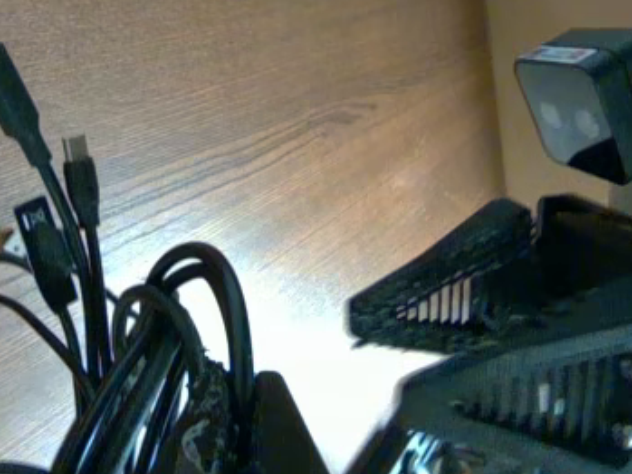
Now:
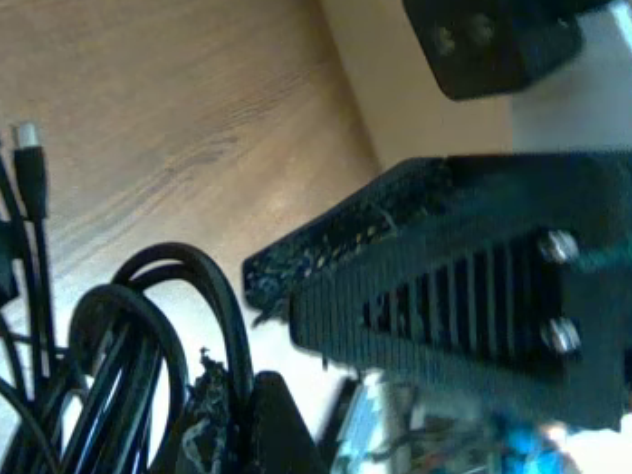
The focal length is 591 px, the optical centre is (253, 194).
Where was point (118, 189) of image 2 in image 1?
[258, 127]
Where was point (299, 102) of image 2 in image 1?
[441, 84]
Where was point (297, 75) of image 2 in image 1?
[446, 56]
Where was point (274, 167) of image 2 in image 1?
[404, 144]
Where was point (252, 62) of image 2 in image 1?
[406, 32]
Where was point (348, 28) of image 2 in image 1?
[507, 18]
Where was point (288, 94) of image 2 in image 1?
[433, 74]
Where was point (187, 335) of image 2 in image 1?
[290, 289]
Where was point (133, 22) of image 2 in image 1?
out of view
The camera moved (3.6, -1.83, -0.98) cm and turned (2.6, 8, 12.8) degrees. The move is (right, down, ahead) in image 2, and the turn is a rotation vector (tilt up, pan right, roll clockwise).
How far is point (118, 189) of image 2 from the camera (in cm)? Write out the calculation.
Match in image 1: (258, 127)
Lens distortion: small
With the camera's turn undone = (258, 127) rotated by (-2.6, -8, -12.8) degrees = (164, 163)
Parallax in x = 164 - 118 = 46 px
Pixels from centre = 164 - 253 = -89 px
Depth = (focal length × move right - pixels from centre × move ahead) / parallax = (591 × 3.6 - (-89) × (-0.98)) / 46 = (2127.6 - 87.22) / 46 = 2040.38 / 46 = 44.4 cm
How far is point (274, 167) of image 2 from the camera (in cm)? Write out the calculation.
Match in image 1: (404, 144)
Lens distortion: small
With the camera's turn undone = (404, 144) rotated by (-2.6, -8, -12.8) degrees = (307, 149)
Parallax in x = 307 - 274 = 33 px
Pixels from centre = 307 - 253 = 54 px
Depth = (focal length × move right - pixels from centre × move ahead) / parallax = (591 × 3.6 - 54 × (-0.98)) / 33 = (2127.6 - (-52.92)) / 33 = 2180.52 / 33 = 66.1 cm
